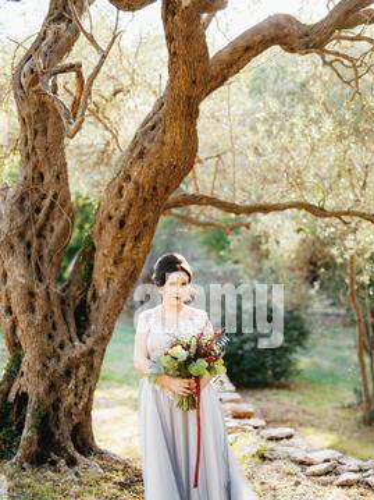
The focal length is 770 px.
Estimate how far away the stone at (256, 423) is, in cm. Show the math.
Edge pixels: (244, 423), (266, 423)
Physical size ≈ 29.2 cm
Apparent size = 266 - 244 = 22 px
Depth = focal length · physical size / apparent size = 770 · 29.2 / 22 = 1022.0 cm
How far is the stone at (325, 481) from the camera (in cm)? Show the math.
Edge pixels: (314, 481), (336, 478)
Physical size ≈ 22.9 cm
Apparent size = √((336 - 314)² + (481 - 478)²) = 22 px
Depth = focal length · physical size / apparent size = 770 · 22.9 / 22 = 801.5 cm
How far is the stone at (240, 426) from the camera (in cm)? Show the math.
Edge pixels: (225, 425), (250, 421)
Physical size ≈ 31.7 cm
Apparent size = √((250 - 225)² + (425 - 421)²) = 25 px
Depth = focal length · physical size / apparent size = 770 · 31.7 / 25 = 976.4 cm
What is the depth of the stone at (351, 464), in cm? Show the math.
Edge pixels: (338, 461), (362, 464)
Physical size ≈ 25.2 cm
Apparent size = √((362 - 338)² + (464 - 461)²) = 24 px
Depth = focal length · physical size / apparent size = 770 · 25.2 / 24 = 808.5 cm
